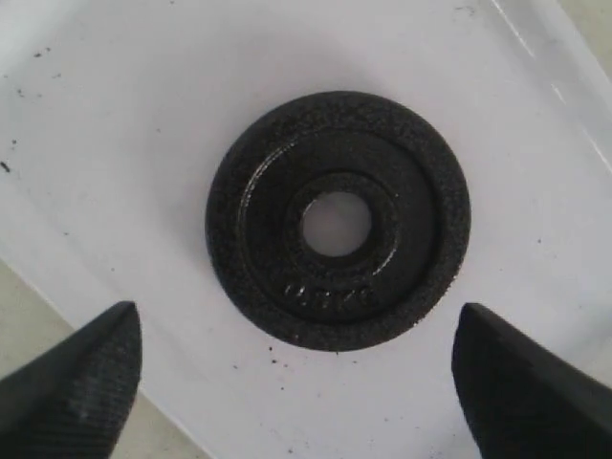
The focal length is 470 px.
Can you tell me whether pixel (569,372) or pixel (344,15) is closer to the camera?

Pixel (569,372).

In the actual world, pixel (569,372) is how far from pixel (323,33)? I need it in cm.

12.1 cm.

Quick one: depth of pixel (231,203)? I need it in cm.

15.4 cm.

